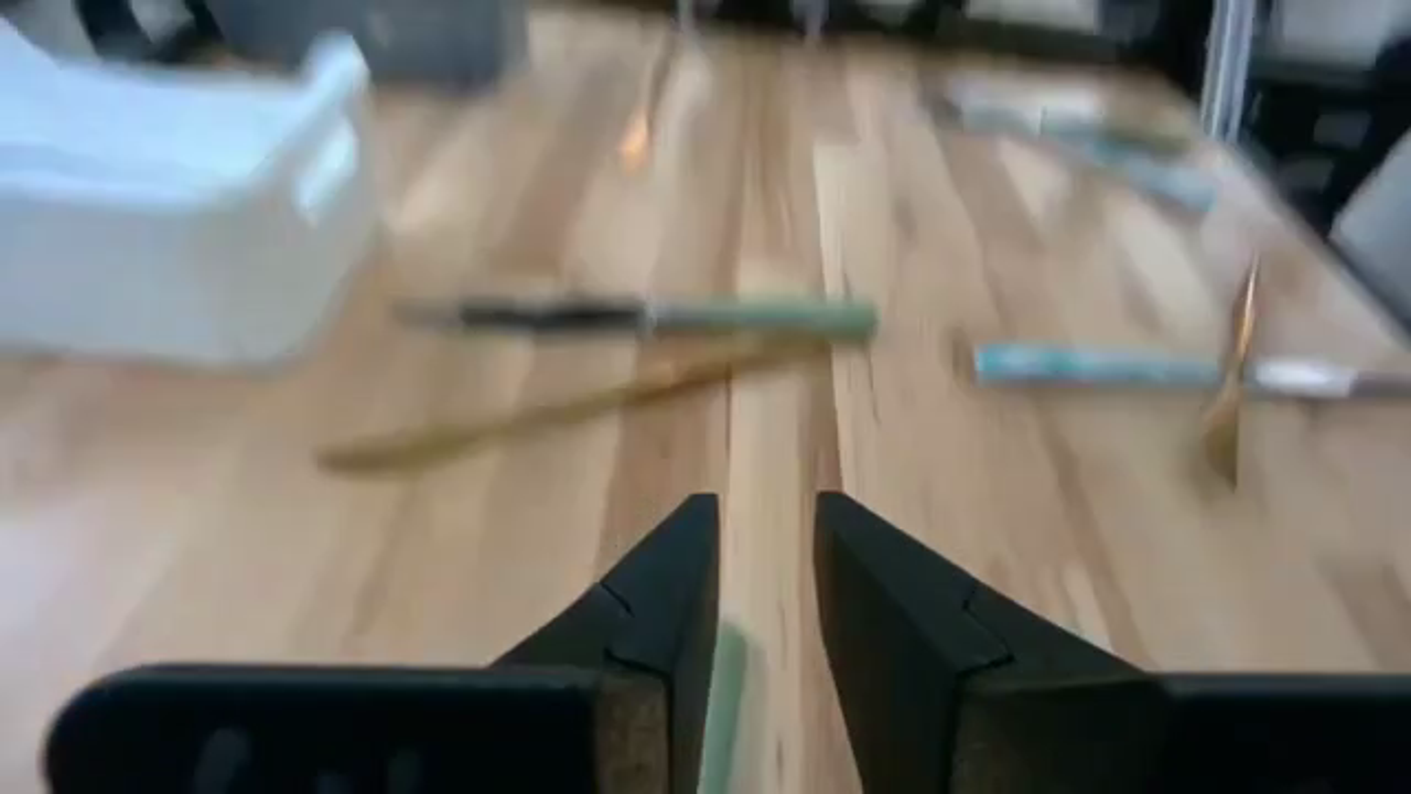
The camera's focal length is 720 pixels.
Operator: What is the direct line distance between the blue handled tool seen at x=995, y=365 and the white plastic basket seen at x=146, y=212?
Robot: 0.318 m
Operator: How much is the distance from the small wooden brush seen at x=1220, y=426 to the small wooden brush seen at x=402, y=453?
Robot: 0.335 m
